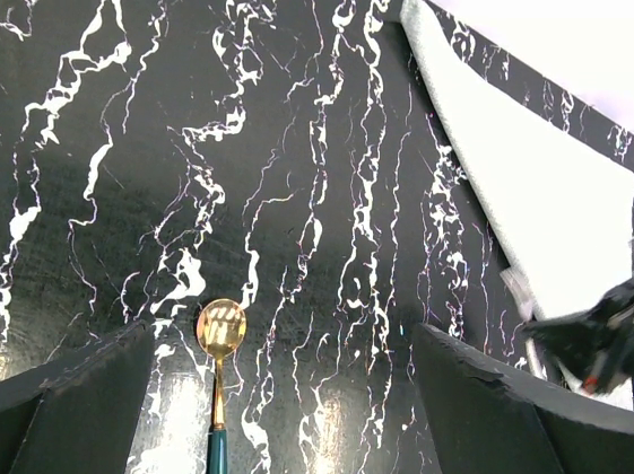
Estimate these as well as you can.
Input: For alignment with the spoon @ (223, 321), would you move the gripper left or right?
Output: Left
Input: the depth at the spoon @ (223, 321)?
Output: 345mm
